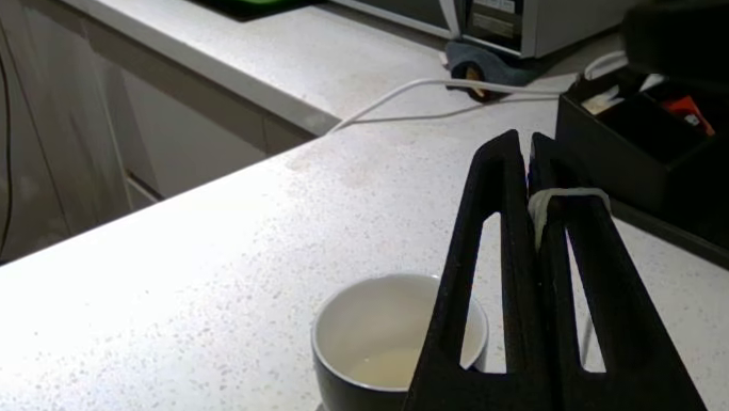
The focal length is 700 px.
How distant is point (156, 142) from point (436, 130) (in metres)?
0.741

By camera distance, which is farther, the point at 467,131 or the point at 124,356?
the point at 467,131

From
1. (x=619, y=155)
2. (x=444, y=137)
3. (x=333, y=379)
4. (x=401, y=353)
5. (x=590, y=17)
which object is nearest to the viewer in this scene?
(x=333, y=379)

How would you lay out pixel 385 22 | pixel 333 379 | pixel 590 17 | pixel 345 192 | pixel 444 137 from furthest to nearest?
1. pixel 385 22
2. pixel 590 17
3. pixel 444 137
4. pixel 345 192
5. pixel 333 379

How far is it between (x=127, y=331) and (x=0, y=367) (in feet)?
0.260

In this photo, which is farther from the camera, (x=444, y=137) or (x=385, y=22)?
(x=385, y=22)

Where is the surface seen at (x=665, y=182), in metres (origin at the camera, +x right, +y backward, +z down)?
(0.248, -0.544, -0.019)

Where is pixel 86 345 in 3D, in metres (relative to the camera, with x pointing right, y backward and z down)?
(-0.188, -0.513, 0.096)

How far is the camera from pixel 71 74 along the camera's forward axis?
5.075 feet

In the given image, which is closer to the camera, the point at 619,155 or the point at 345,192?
the point at 619,155

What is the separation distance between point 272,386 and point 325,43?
0.630 m

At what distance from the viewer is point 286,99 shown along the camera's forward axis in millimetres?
871

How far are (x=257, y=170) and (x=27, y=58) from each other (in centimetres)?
120.0

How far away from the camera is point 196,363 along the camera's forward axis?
0.492 metres

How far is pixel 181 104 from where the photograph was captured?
117.6 centimetres

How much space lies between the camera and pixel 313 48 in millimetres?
982

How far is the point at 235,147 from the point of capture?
1.086 metres

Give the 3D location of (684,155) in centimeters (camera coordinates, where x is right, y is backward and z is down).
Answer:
(27.2, -55.8, -4.2)

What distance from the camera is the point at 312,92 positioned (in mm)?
859

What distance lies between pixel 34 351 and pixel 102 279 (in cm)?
7.6

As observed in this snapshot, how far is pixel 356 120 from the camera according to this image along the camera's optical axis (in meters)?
0.786

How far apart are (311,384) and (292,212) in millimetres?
203

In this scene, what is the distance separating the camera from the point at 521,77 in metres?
0.836
